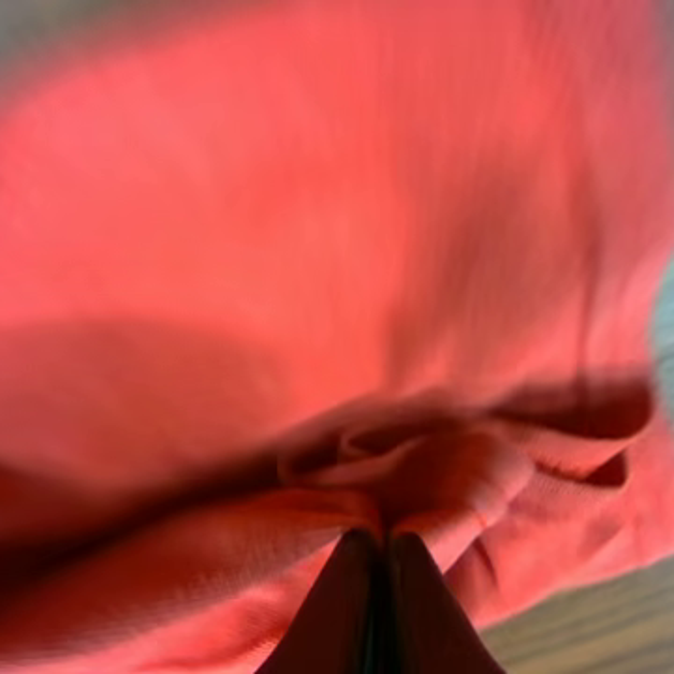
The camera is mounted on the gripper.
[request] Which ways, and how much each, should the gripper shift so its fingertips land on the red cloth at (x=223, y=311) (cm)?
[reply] 3.1 cm to the left / 2.8 cm up / 3.2 cm forward
